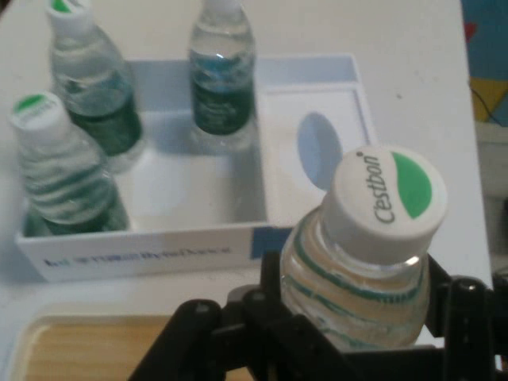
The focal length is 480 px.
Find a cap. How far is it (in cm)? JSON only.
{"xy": [385, 202], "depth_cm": 13.8}
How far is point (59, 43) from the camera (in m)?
0.36
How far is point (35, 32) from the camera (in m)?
0.60
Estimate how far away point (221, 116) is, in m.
0.45
